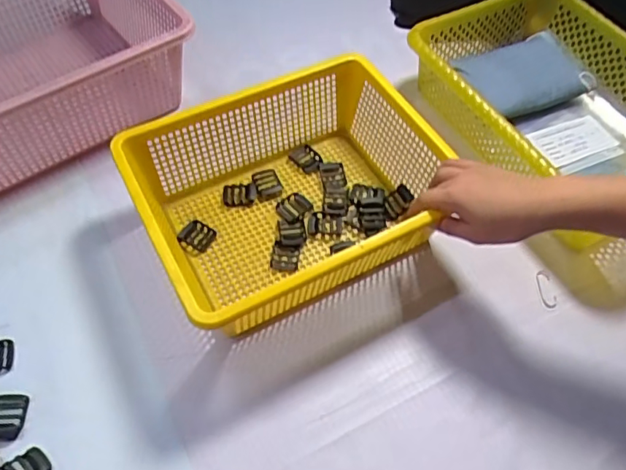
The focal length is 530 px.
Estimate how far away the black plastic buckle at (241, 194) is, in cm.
61.1
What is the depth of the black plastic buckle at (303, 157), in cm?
64.4
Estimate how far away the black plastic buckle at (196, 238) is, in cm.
57.6
